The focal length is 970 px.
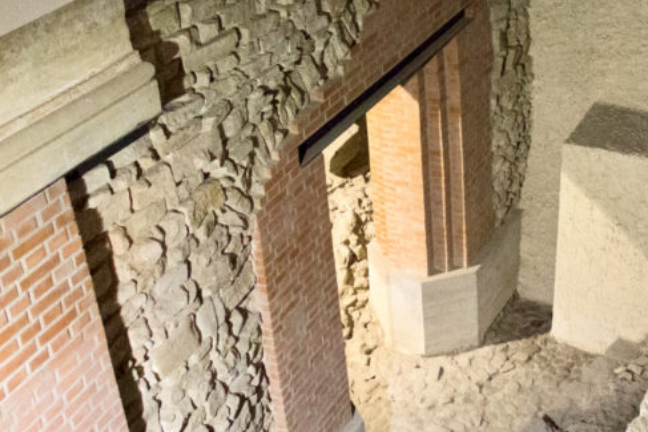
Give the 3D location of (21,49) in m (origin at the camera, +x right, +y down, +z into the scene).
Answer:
(-0.87, -0.49, 2.97)

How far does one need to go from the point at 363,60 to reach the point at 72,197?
216 cm

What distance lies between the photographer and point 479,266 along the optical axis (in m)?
7.19

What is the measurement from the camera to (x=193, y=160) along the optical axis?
3950mm

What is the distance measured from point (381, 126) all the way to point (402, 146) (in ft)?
0.70

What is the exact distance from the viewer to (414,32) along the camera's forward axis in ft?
18.5

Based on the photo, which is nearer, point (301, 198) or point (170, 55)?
point (170, 55)

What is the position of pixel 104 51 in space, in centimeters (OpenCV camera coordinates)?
(-70, -53, 325)

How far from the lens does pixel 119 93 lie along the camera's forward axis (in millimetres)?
3305

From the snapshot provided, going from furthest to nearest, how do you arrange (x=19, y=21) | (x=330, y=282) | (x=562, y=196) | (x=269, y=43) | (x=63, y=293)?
1. (x=562, y=196)
2. (x=330, y=282)
3. (x=269, y=43)
4. (x=63, y=293)
5. (x=19, y=21)

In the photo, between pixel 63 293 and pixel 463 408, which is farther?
pixel 463 408

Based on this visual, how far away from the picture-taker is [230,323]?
176 inches

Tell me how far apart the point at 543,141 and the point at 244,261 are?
3.76m

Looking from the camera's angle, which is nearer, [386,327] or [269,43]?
[269,43]

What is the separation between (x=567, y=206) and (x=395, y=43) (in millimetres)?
1787

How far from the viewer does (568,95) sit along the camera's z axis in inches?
280

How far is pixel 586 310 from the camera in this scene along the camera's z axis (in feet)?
22.0

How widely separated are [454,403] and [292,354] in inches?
91.5

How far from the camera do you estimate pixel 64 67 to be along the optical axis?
3119mm

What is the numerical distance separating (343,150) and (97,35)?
17.3 ft

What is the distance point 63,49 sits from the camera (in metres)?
3.10

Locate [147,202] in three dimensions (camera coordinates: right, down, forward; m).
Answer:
(-0.66, -0.05, 3.76)

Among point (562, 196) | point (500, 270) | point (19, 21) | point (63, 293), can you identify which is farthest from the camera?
point (500, 270)
